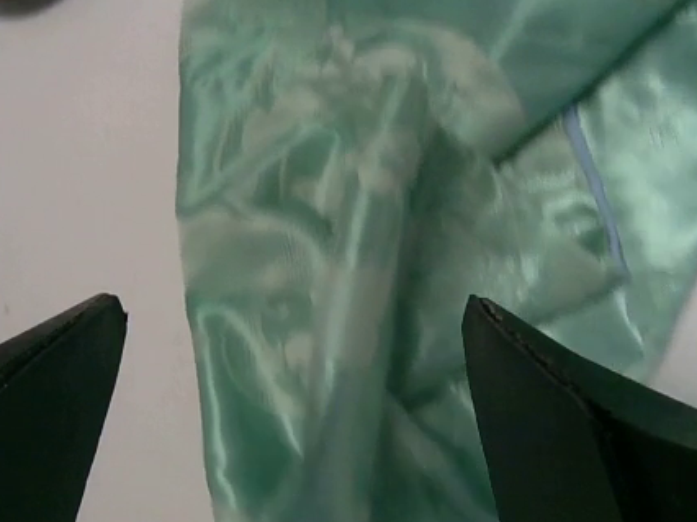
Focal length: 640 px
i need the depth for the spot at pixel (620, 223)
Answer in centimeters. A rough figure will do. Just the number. 27
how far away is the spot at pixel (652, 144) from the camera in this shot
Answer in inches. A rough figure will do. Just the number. 10
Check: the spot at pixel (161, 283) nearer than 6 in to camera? no
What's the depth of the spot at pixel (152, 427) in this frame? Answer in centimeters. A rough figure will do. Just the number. 38
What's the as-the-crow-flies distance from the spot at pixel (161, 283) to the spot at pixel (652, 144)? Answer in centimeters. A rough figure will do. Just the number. 27
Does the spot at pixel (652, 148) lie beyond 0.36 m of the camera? no
